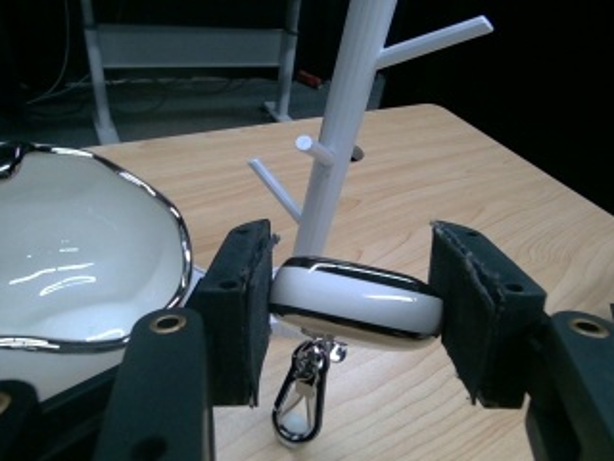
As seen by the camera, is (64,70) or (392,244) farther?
(64,70)

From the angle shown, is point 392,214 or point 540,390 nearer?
point 540,390

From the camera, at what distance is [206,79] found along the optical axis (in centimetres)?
210.6

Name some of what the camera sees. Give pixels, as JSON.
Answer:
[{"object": "white keyring charm", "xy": [355, 300]}]

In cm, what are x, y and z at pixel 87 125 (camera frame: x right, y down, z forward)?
(-85.8, -40.9, 162.7)

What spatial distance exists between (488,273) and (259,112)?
1960 millimetres

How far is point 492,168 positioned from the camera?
0.55 m

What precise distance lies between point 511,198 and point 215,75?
1.93 m

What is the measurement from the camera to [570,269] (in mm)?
409

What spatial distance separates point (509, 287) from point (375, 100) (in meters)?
2.39

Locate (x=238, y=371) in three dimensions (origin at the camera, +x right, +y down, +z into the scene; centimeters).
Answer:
(-1.2, 2.6, 7.6)

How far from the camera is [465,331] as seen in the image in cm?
8.3

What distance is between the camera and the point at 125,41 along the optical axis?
1453 mm

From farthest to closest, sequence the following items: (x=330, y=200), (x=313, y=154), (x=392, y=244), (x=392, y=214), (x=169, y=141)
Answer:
(x=169, y=141) → (x=392, y=214) → (x=392, y=244) → (x=330, y=200) → (x=313, y=154)

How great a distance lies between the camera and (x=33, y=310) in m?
0.25

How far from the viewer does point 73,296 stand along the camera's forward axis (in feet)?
0.86

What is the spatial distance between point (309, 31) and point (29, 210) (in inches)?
89.34

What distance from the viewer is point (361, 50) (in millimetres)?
186
